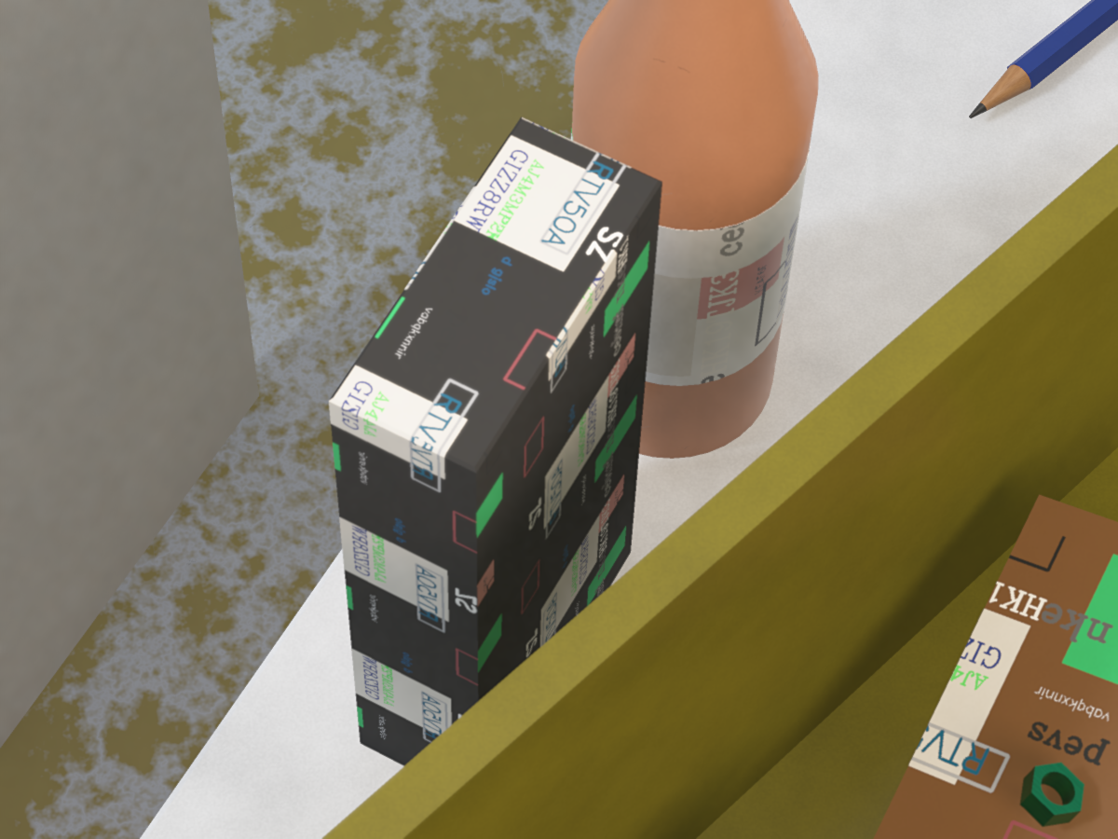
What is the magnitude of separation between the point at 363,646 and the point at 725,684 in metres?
0.095

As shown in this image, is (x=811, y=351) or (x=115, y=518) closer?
(x=811, y=351)

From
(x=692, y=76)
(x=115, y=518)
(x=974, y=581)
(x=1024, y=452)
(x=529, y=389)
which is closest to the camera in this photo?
(x=529, y=389)

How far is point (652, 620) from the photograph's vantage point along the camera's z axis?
0.639m

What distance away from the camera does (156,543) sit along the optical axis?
1.731 m

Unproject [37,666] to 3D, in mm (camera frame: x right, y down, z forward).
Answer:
(-284, 134, 1660)

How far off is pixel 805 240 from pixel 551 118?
100.6cm

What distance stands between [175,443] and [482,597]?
3.330 ft

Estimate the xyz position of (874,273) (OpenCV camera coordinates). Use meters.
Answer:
(0.091, -0.042, 0.884)

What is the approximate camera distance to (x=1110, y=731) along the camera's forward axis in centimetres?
72.9

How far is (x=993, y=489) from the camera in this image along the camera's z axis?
0.780 m

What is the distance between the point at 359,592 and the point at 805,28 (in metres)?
0.285

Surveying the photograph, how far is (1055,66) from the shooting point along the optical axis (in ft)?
3.000

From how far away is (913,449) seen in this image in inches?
27.56

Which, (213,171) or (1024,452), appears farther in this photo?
(213,171)

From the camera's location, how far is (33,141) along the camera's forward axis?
135.8 cm

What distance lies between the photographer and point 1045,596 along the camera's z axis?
75.0cm

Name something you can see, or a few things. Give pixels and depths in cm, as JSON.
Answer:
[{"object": "box", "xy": [495, 434], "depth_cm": 64.7}]
